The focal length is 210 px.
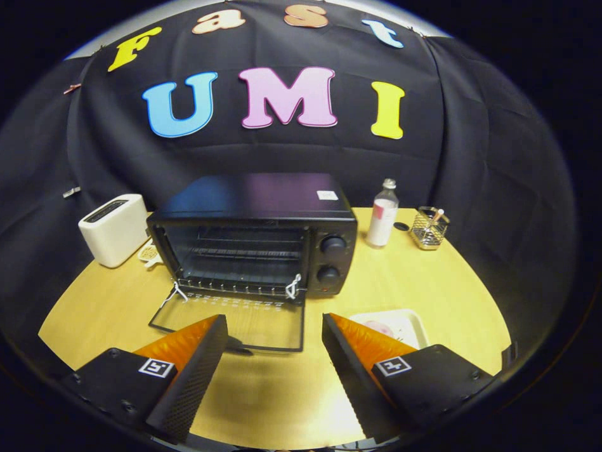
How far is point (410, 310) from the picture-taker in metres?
0.32

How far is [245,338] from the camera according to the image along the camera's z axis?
281 millimetres

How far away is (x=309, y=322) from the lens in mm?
316

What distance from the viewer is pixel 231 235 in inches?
17.11

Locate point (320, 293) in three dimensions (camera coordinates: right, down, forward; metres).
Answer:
(0.037, 0.137, 0.353)

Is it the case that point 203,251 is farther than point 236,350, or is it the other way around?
point 203,251

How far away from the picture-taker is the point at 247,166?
0.74m

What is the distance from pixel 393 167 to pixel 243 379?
0.95 metres

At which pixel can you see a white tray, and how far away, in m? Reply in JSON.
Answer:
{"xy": [401, 324], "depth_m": 0.295}

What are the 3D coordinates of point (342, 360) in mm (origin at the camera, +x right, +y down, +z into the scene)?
(25, 81, 87)

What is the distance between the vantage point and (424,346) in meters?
0.24

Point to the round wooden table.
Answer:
[268, 391]

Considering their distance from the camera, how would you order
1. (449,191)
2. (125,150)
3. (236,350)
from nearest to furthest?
1. (236,350)
2. (125,150)
3. (449,191)

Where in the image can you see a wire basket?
(429, 227)

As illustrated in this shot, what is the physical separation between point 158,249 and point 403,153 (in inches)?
37.54

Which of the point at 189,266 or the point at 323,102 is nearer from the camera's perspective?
the point at 189,266

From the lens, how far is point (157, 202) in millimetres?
741

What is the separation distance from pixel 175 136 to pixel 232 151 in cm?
24.4

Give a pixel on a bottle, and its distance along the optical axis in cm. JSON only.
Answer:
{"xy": [382, 215], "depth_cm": 48.8}

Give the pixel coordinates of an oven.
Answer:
(268,235)

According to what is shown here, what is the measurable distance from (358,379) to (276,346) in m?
0.26

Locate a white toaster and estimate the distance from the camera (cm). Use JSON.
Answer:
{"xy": [114, 229], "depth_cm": 37.6}

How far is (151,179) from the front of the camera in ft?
2.23
